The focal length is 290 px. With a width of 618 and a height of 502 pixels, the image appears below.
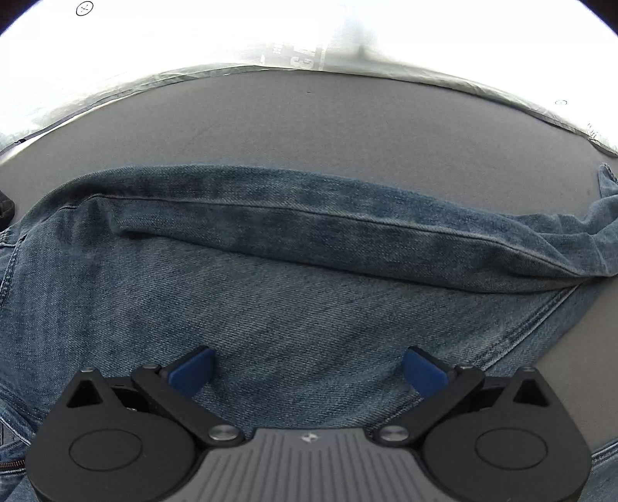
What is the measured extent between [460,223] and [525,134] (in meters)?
0.304

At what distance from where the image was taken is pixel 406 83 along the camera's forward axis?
30.6 cm

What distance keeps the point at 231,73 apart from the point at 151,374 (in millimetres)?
398

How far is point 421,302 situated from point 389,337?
0.094 ft

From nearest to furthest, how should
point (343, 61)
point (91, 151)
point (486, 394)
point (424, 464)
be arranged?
point (424, 464) < point (486, 394) < point (91, 151) < point (343, 61)

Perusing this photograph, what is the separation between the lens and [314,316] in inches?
5.82

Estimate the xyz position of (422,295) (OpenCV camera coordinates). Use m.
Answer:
(0.068, 0.011, 0.155)

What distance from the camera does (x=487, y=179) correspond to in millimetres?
216

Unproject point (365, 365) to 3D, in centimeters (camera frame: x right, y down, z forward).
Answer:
(3.2, 4.6, 14.0)

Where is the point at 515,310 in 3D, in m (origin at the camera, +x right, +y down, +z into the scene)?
(0.140, 0.022, 0.150)

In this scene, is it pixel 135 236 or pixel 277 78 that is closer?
pixel 135 236

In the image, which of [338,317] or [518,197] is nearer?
[338,317]

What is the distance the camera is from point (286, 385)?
0.135 m

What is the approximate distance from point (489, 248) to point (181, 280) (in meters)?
0.180

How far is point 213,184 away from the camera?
15.3 centimetres

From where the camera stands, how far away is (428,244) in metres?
0.145

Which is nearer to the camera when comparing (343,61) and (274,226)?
(274,226)

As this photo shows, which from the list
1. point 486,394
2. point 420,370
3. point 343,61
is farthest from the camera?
point 343,61

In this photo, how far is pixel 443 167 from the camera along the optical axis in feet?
0.721

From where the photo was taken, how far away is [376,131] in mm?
241

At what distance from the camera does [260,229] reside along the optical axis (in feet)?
0.508

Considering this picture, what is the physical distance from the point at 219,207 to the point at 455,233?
0.440 feet

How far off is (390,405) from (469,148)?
0.260m
